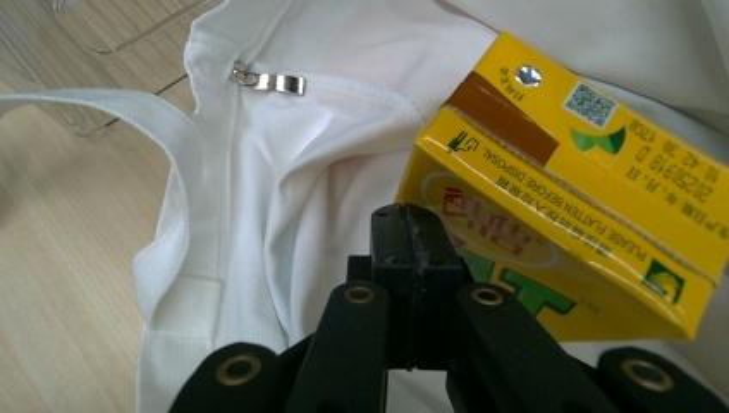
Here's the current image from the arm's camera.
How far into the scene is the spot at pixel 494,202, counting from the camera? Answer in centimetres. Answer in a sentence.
From where the picture was taken, the spot at pixel 494,202 is about 9.4 centimetres away.
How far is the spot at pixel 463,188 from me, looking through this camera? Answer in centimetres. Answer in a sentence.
The depth of the spot at pixel 463,188 is 9.8 centimetres.
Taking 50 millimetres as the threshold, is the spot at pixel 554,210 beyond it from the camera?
yes
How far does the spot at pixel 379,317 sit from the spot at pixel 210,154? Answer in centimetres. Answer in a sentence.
As the crow flies, the spot at pixel 210,154 to the spot at pixel 379,317 is 13.3 centimetres.
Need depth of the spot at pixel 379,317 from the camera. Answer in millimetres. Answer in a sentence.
The spot at pixel 379,317 lies at roughly 64 millimetres from the camera.
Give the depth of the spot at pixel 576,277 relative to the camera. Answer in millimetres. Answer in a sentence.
The distance between the lens and the spot at pixel 576,277 is 96 millimetres.
